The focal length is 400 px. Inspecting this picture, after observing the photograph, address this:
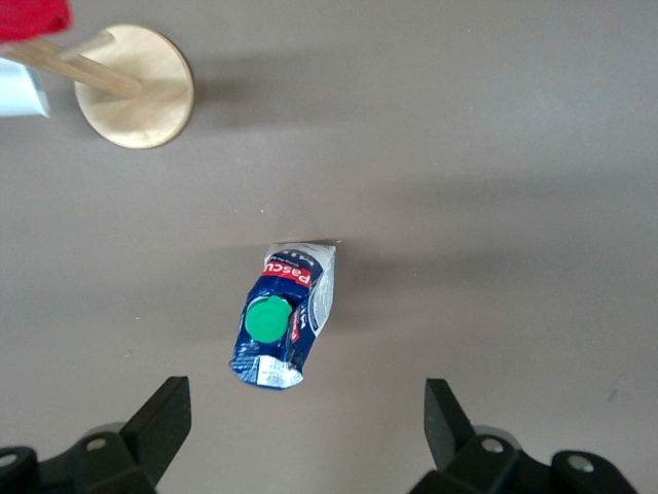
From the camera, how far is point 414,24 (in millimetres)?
417

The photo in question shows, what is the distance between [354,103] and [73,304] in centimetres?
41.8

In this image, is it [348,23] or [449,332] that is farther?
[449,332]

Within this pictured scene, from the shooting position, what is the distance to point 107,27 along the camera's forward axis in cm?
42.1

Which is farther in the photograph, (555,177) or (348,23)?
(555,177)

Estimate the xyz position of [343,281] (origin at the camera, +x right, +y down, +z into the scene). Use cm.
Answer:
(1.4, 3.6, 48.2)

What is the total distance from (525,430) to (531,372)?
8.7 cm

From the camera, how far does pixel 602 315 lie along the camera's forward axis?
0.488 meters

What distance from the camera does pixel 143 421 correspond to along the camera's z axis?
118 mm

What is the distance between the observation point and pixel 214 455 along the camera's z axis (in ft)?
1.775

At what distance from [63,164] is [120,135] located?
82 mm

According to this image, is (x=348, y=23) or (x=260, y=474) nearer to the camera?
(x=348, y=23)

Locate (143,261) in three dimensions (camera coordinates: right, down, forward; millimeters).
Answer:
(-228, 13, 479)

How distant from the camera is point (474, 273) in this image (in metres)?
0.478

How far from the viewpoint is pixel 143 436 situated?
116 mm

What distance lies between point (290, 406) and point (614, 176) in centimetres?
47.9

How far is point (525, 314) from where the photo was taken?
489 millimetres

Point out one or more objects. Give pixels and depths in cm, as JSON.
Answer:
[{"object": "carton", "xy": [283, 314], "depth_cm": 29.1}]
